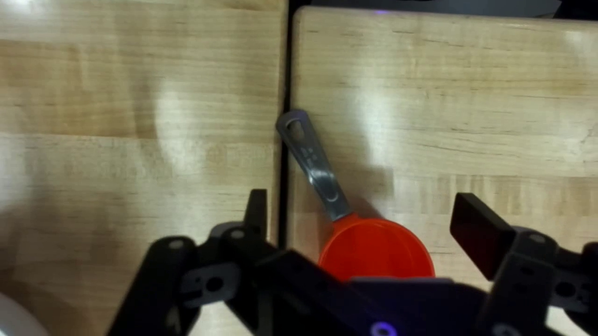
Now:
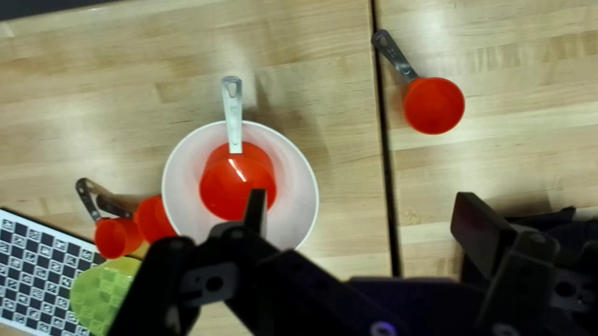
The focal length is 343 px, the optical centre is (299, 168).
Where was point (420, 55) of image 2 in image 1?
[360, 169]
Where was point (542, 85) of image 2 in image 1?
hidden
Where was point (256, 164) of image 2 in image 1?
out of view
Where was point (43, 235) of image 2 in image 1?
out of view
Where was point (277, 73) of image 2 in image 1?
[81, 152]
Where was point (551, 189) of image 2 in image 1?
out of view
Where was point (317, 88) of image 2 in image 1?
[162, 193]
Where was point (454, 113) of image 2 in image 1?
hidden
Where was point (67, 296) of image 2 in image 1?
out of view
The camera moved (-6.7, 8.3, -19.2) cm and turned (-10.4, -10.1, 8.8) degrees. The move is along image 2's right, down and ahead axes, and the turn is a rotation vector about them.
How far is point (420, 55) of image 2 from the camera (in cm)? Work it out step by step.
Same point in image 1: (360, 169)
Lens distortion: small
With the camera's turn undone = (360, 169) rotated by (10.4, 10.1, -8.8) degrees = (421, 90)
Parallax in y = 90 − 55 = 35 px
Pixels from centre = 90 − 168 = -78 px
Depth = (focal length × move down − pixels from centre × move ahead) ÷ parallax = (343 × 8.3 − (-78) × (-19.2)) ÷ 35 = (2846.9 − 1497.6) ÷ 35 = 1349.3 ÷ 35 = 38.6 cm
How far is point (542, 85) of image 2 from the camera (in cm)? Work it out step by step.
Same point in image 1: hidden, so can't triangulate
Depth ≈ 39.3 cm
